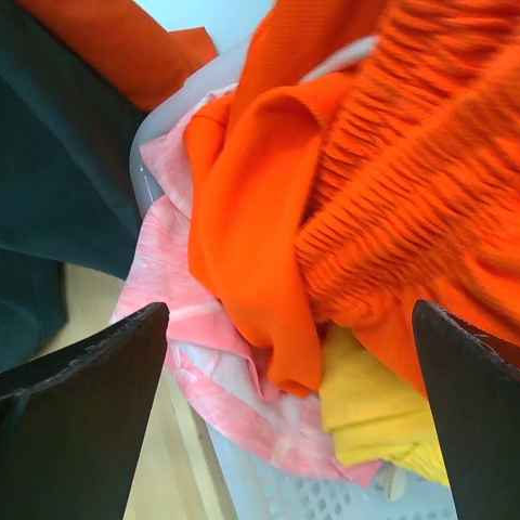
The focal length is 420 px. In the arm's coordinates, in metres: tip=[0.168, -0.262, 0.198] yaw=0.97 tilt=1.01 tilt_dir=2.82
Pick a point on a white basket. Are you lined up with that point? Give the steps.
White basket: at (265, 493)
Spot straight below the gripper: (332, 308)
Offset right in the image ≈ -0.063 m
Offset up in the image ≈ -0.116 m
Image right, in the arm's axes = (cos(yaw), sin(yaw)) = (cos(0.97), sin(0.97)) = (0.565, 0.825)
Image up, in the arm's axes = (-sin(yaw), cos(yaw)) = (-0.825, 0.565)
Move = offset right · image right + offset up · image up = -0.063 · (0.565, 0.825) + (-0.116) · (-0.825, 0.565) = (0.060, -0.118) m
Goal = tip + move = (0.168, -0.262) + (0.060, -0.118) = (0.228, -0.380) m
Length of the move = √(0.060² + (-0.118)²) = 0.132 m
Lined up (within 0.02 m)? 0.132 ≥ 0.02, so no
